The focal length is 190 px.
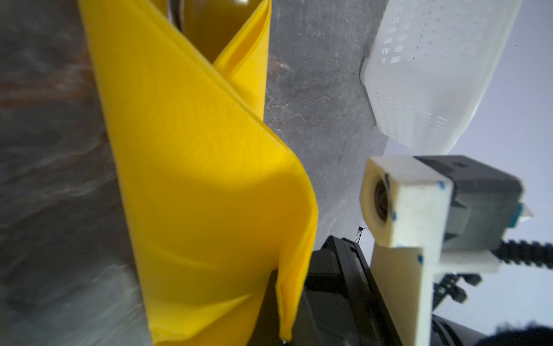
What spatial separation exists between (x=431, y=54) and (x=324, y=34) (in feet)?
0.34

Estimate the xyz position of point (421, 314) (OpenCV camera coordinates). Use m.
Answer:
(0.059, 0.057, 0.081)

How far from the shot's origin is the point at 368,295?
0.11 metres

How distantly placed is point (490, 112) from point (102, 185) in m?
0.73

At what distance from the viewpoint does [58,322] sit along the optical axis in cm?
7.0

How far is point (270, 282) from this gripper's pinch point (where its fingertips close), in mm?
14

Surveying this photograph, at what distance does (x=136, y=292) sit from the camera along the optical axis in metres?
0.09

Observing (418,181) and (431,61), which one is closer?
(418,181)

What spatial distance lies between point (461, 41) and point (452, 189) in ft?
0.54

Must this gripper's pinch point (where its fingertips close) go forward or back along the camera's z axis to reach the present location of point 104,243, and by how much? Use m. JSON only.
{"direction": "back", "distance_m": 0.020}

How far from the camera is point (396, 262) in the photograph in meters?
0.10

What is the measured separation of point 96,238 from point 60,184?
2.2cm

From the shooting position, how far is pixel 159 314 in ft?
0.31

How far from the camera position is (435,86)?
0.561ft

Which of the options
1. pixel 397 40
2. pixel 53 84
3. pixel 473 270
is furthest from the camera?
pixel 397 40

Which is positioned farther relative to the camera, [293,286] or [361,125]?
[361,125]

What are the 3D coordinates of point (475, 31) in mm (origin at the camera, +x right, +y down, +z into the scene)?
(153, -101, 151)

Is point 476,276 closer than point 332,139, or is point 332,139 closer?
point 476,276

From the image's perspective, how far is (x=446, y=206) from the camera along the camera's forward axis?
70 millimetres

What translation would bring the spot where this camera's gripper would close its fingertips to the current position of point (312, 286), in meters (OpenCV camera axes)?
(0.020, 0.013, 0.020)

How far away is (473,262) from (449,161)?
0.126 ft

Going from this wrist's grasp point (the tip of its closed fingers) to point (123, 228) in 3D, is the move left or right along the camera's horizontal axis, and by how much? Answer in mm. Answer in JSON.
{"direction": "left", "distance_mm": 62}

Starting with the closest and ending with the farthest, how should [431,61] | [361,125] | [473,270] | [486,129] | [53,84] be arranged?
[53,84], [473,270], [431,61], [361,125], [486,129]

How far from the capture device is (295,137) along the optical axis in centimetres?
15.9

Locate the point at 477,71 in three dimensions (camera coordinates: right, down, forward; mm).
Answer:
(148, -68, 145)

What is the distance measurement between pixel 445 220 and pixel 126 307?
0.452ft

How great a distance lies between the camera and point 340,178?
0.29m
